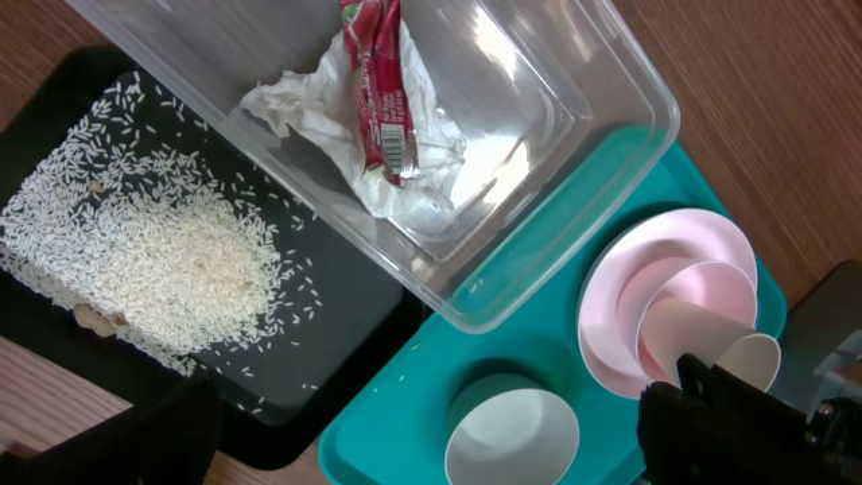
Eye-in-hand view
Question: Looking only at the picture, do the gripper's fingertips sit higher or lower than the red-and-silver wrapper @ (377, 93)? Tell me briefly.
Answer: In the picture, the gripper's fingertips appear lower than the red-and-silver wrapper @ (377, 93).

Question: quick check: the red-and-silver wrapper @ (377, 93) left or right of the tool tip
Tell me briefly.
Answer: Pretty sure it's left.

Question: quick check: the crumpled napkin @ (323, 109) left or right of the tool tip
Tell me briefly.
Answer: Pretty sure it's left.

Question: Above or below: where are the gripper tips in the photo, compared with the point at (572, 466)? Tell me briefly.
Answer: In the photo, the gripper tips are above the point at (572, 466).

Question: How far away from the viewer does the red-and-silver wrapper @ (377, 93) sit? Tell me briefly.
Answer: Close to 27.2 cm.

